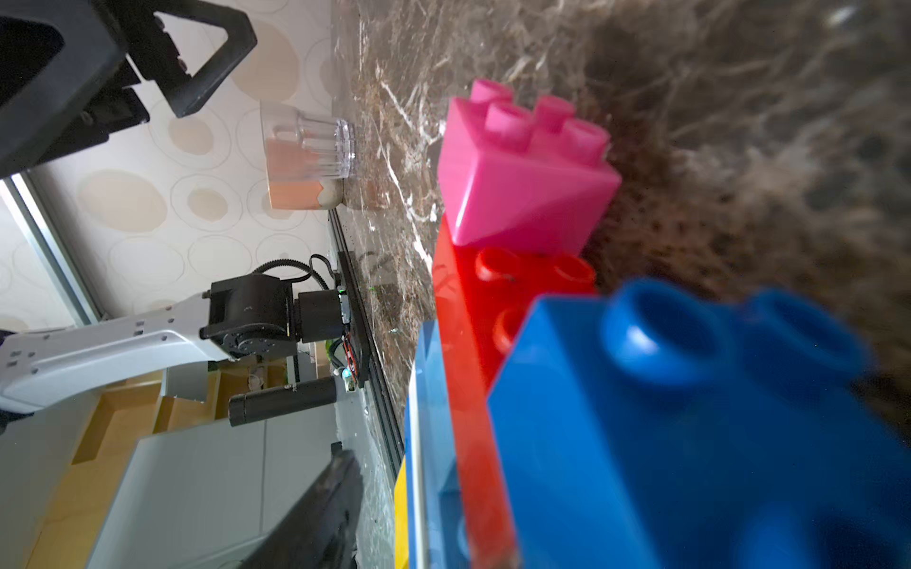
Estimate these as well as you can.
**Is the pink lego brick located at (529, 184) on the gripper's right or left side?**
For alignment with the pink lego brick located at (529, 184), the direction of travel is right.

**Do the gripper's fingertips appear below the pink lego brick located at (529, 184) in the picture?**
Yes.

